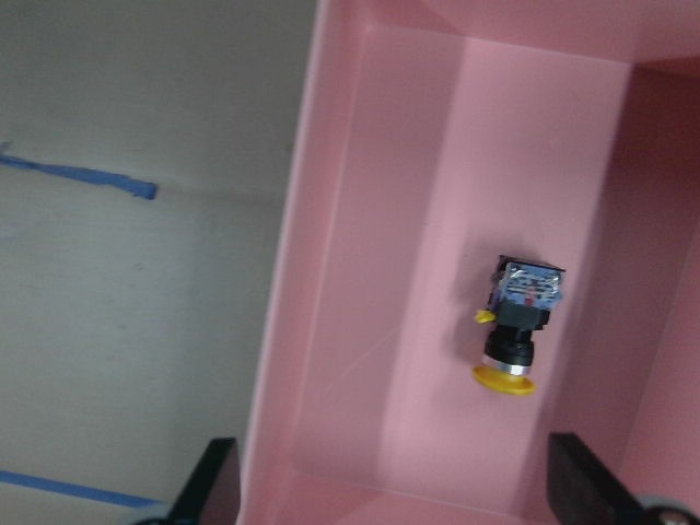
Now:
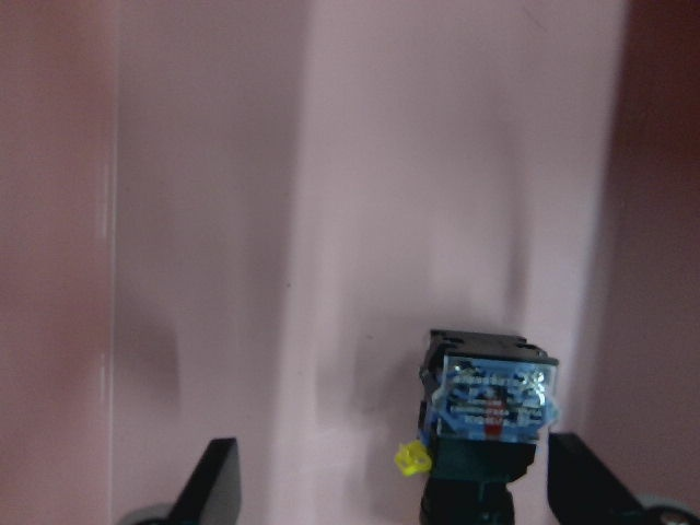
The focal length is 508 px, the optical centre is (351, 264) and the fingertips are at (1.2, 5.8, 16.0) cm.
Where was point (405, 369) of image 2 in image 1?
[482, 275]
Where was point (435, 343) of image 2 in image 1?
[503, 259]
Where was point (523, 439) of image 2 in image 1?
[543, 307]
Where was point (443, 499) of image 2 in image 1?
[499, 336]
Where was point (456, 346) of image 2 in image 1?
[514, 259]
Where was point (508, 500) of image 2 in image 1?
[531, 344]
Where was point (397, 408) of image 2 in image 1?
[475, 296]
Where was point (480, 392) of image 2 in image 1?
[524, 282]
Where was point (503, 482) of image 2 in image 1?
[531, 330]
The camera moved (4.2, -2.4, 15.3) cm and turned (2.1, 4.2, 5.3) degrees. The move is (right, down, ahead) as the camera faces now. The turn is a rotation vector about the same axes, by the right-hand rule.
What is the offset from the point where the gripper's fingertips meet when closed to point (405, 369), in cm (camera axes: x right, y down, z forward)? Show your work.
Same point in image 1: (482, 275)
Lens distortion: small
Corrected for the turn = (482, 275) rotated by (-2.1, -4.2, -5.3) degrees = (444, 283)
Parallax in y = 283 - 369 = -86 px
Pixels from centre = 283 - 264 = 19 px
Depth = (focal length * move down - pixels from centre * move ahead) / parallax = (508 * (-2.4) - 19 * 15.3) / (-86) = (-1219.2 - 290.7) / (-86) = -1509.9 / (-86) = 17.6 cm
Right of the camera = (x - centre x) * depth / focal length = (405 - 351) * 17.6 / 508 = 1.9 cm
Down from the camera = (y - centre y) * depth / focal length = (369 - 264) * 17.6 / 508 = 3.6 cm
From the fingertips = (right, down, depth) - fingertips = (1.9, 3.6, 17.6) - (1.2, 5.8, 16.0) = (0.7, -2.2, 1.6) cm
Between the fingers? no
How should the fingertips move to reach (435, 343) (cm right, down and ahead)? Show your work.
Same point in image 1: (503, 259)
Lens distortion: small
Corrected for the turn = (503, 259) rotated by (-2.1, -4.2, -5.3) degrees = (463, 265)
Parallax in y = 265 - 343 = -78 px
Pixels from centre = 265 - 264 = 1 px
Depth = (focal length * move down - pixels from centre * move ahead) / parallax = (508 * (-2.4) - 1 * 15.3) / (-78) = (-1219.2 - 15.3) / (-78) = -1234.5 / (-78) = 15.8 cm
Right of the camera = (x - centre x) * depth / focal length = (435 - 351) * 15.8 / 508 = 2.6 cm
Down from the camera = (y - centre y) * depth / focal length = (343 - 264) * 15.8 / 508 = 2.5 cm
From the fingertips = (right, down, depth) - fingertips = (2.6, 2.5, 15.8) - (1.2, 5.8, 16.0) = (1.4, -3.3, -0.2) cm
Between the fingers? no
